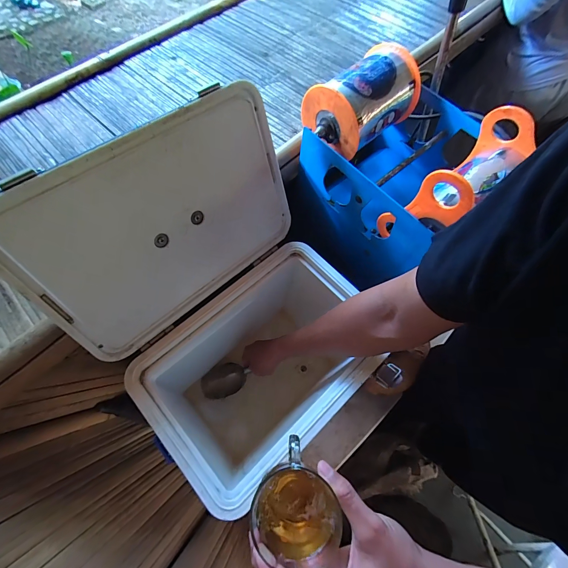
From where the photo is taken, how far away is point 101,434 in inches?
22.79

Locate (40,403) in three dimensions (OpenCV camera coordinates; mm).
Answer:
(-394, 193, 453)

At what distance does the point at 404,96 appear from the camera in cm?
47.6

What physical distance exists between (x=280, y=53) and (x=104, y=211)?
1.848ft

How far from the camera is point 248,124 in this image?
15.76 inches

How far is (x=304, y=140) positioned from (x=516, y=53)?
788 millimetres

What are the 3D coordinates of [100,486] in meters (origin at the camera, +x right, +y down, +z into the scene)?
(-0.323, 0.353, 0.497)

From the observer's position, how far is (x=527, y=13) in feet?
2.34

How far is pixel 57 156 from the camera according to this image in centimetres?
50.1

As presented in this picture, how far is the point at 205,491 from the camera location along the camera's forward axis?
368mm

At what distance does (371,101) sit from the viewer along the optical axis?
1.418 feet

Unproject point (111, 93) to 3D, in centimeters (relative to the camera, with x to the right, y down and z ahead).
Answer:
(-35.5, -38.8, 58.0)

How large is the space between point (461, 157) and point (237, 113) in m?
0.38

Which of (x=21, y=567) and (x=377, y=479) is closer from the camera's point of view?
(x=21, y=567)

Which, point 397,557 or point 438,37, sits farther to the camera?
point 438,37

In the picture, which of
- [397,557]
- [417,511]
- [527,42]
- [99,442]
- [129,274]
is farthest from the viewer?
[417,511]

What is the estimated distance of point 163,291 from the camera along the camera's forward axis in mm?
418

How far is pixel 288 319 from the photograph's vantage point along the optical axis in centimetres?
68.5

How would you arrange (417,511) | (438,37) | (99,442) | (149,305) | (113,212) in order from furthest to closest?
(417,511) → (438,37) → (99,442) → (149,305) → (113,212)

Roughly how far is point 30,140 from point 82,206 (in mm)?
375

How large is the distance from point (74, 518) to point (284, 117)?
2.460ft

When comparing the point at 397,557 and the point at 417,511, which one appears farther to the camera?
the point at 417,511

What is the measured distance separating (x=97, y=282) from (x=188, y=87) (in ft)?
1.55
